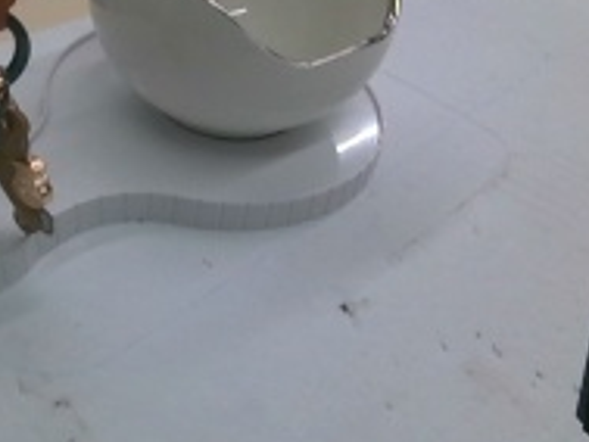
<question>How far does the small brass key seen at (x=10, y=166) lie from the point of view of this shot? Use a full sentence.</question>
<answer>The camera sees the small brass key seen at (x=10, y=166) at a depth of 217 millimeters.</answer>
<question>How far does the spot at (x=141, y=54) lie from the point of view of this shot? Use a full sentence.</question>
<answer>The camera sees the spot at (x=141, y=54) at a depth of 269 millimeters.</answer>
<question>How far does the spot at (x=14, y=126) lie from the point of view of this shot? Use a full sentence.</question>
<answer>The camera sees the spot at (x=14, y=126) at a depth of 207 millimeters.</answer>
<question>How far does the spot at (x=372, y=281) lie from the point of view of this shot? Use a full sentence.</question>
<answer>The camera sees the spot at (x=372, y=281) at a depth of 285 millimeters.</answer>
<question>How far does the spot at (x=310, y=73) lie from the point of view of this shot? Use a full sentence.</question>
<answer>The camera sees the spot at (x=310, y=73) at a depth of 269 millimeters.</answer>
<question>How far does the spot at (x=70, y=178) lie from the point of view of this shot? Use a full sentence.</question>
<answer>The camera sees the spot at (x=70, y=178) at a depth of 273 millimeters.</answer>
